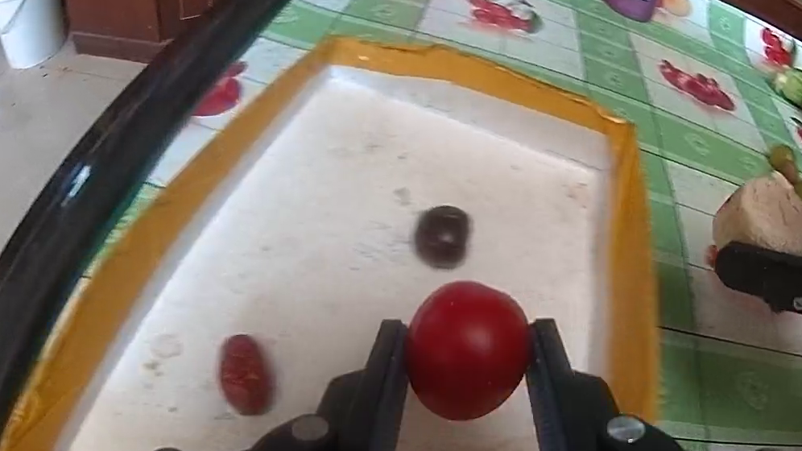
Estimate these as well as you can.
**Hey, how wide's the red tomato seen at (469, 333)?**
1.1 in.

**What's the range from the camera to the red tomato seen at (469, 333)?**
4.0 in.

